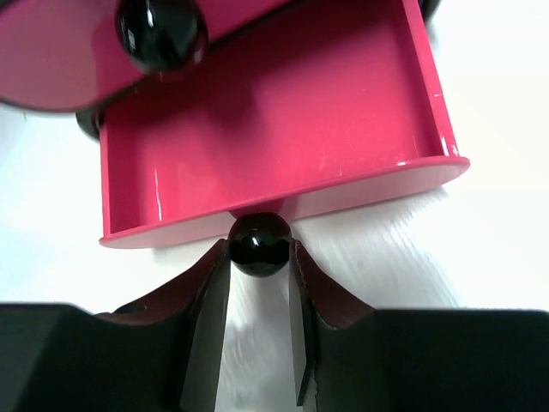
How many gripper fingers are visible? Two fingers
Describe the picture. A dark two-fingered gripper is at the round black knob of an open, empty, glossy pinkish-red drawer above a white surface.
Which sits further from the lens, the spot at pixel 300,108 or the knob at 259,262? the spot at pixel 300,108
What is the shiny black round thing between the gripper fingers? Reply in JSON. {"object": "knob"}
Quick one: depth of the spot at pixel 127,368? approximately 0.050 m
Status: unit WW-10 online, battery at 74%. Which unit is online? The unit online is WW-10.
Tell me by how much the spot at pixel 100,235 is farther from the camera than the spot at pixel 39,72. approximately 0.100 m
